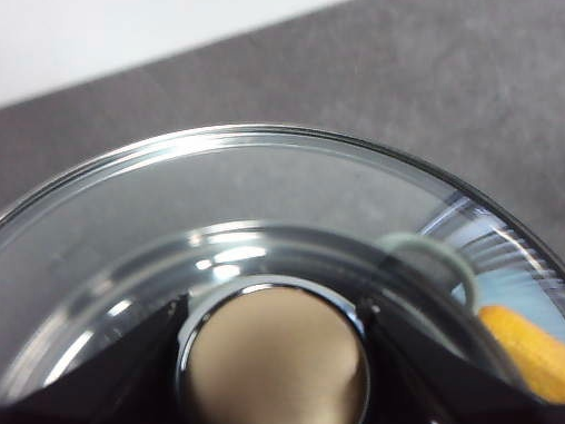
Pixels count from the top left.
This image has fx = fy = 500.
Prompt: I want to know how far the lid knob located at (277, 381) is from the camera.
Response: Approximately 97 mm.

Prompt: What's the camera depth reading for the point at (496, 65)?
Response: Approximately 668 mm.

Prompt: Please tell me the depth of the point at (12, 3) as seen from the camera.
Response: Approximately 497 mm.

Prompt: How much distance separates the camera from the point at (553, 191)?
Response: Approximately 518 mm.

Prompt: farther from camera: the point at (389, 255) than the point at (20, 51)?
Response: No.

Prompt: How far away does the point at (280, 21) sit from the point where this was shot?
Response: Approximately 715 mm.

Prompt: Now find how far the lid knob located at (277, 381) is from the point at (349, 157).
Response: Approximately 109 mm.

